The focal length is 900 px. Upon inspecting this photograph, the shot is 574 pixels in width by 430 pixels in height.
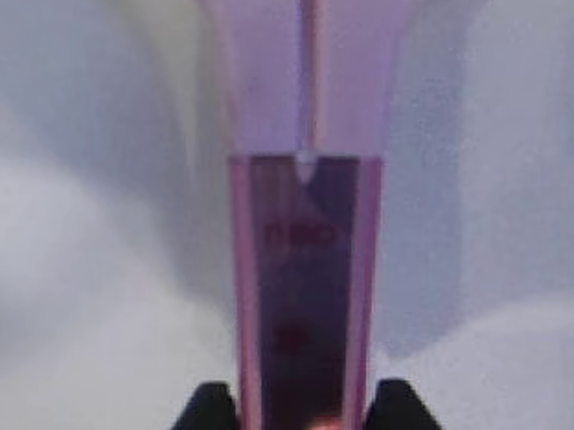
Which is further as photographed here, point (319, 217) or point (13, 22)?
point (13, 22)

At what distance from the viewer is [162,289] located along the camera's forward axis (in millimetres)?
137

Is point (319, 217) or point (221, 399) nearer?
point (319, 217)

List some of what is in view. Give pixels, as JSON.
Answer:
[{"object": "pink scissors", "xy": [306, 274]}]

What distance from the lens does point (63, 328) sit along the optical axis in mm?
140

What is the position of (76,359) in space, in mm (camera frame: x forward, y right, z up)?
(143, -33, -23)

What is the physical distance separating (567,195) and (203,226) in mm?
53

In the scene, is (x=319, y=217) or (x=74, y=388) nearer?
(x=319, y=217)

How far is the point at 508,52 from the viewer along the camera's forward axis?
119 mm

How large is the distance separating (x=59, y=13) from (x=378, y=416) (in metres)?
0.07

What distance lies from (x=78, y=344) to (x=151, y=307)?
0.01 metres

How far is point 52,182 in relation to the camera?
0.13 meters

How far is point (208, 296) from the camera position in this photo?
0.14 m

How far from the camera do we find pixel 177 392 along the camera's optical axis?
0.477 feet

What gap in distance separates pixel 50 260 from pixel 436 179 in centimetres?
5.8

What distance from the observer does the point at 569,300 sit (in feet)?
0.45

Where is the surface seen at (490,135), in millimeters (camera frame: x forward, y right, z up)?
(125, 28, 11)

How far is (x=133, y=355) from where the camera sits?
142mm
